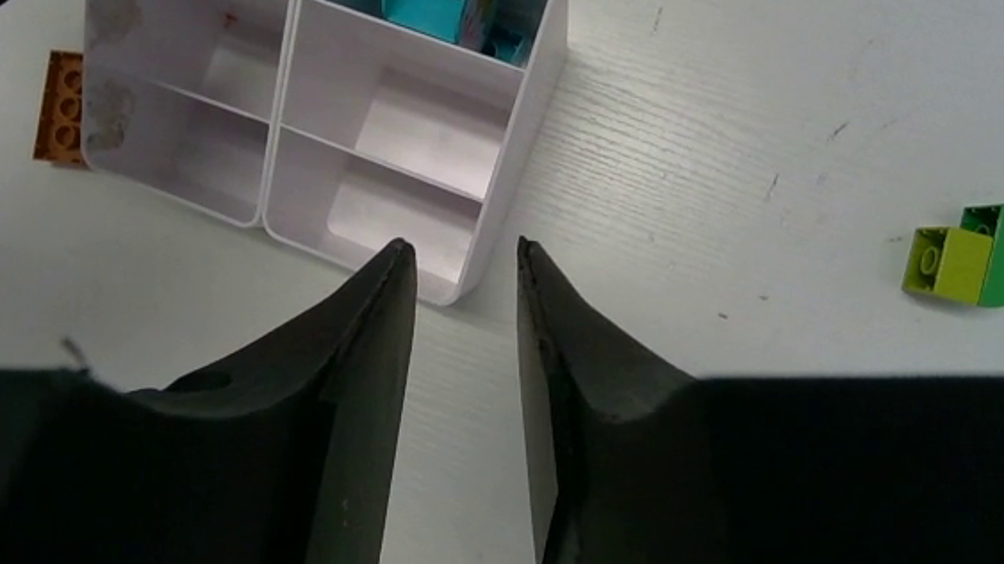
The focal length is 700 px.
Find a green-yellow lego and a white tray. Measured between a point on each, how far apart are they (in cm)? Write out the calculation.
Green-yellow lego: at (947, 266), depth: about 30.9 cm
White tray: at (309, 120), depth: about 31.5 cm
Offset in the image plane: about 29.4 cm
Depth offset = 31.5 - 30.9 = 0.6 cm
Distance = sqrt(offset in the image plane^2 + depth offset^2) = sqrt(29.4^2 + 0.6^2) = 29.4 cm
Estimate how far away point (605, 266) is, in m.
0.36
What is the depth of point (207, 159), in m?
0.39
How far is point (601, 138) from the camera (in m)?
0.36
